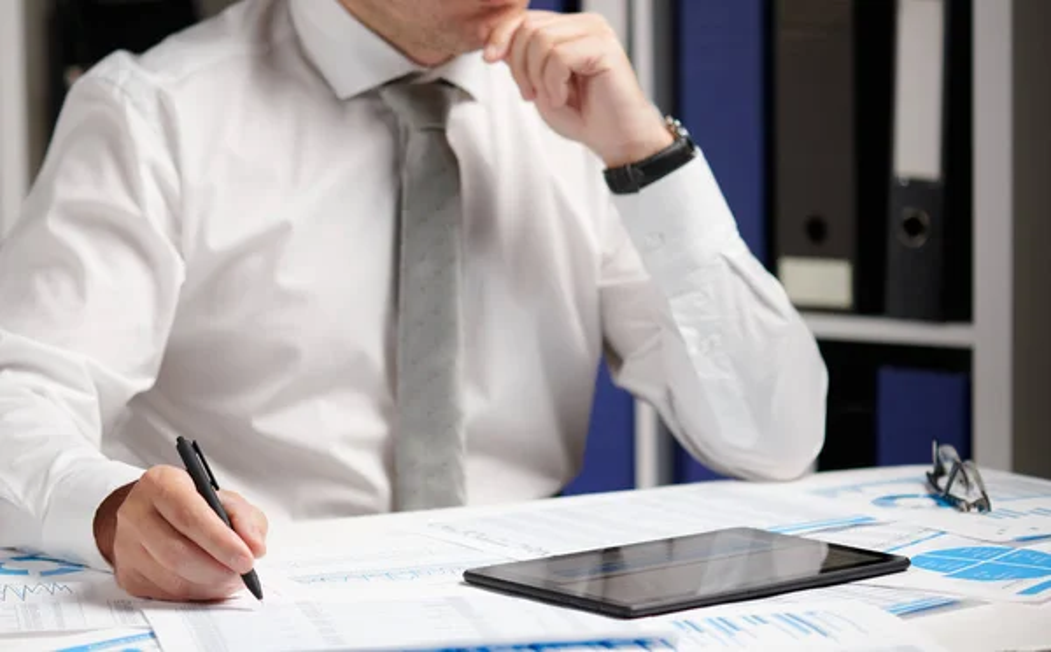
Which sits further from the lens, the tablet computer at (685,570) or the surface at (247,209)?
I think the surface at (247,209).
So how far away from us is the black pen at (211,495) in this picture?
The depth is 1.39 m.
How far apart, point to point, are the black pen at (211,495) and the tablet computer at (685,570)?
About 0.30 m.
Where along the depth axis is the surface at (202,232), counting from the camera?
It's 1.84 m away.
